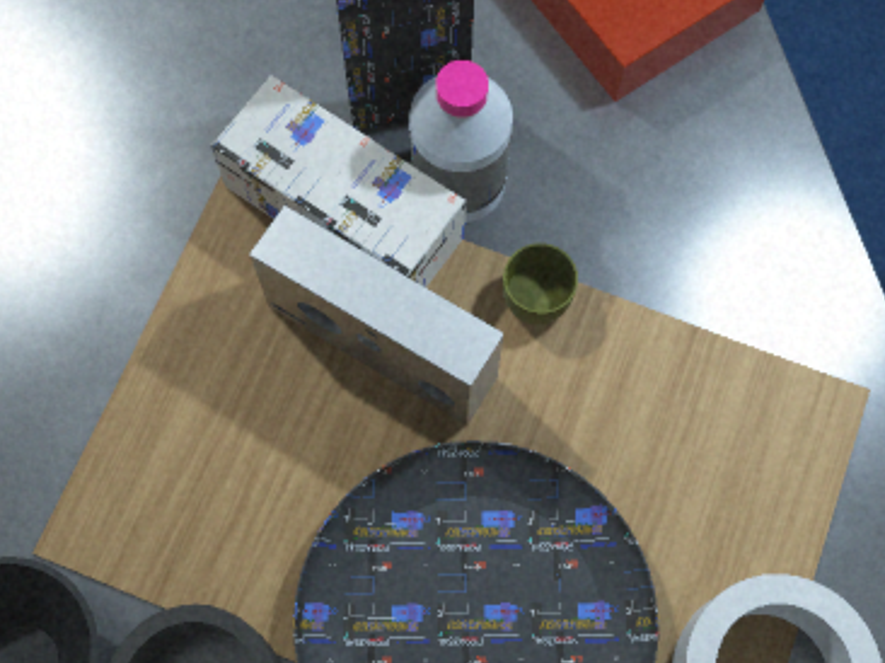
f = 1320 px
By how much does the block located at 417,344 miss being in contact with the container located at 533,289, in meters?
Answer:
0.04 metres.
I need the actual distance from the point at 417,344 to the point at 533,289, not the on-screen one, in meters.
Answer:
0.13 metres.
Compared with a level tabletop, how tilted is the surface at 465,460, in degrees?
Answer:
33 degrees.
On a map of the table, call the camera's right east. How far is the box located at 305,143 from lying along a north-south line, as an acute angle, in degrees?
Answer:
55 degrees.
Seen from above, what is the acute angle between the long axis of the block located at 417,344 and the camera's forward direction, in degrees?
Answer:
59 degrees.
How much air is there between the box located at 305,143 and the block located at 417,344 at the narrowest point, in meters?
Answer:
0.01 metres.
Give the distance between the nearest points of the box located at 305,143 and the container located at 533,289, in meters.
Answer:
0.04 metres.
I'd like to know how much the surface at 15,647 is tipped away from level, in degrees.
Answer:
0 degrees.
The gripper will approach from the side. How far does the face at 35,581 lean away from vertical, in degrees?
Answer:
35 degrees.
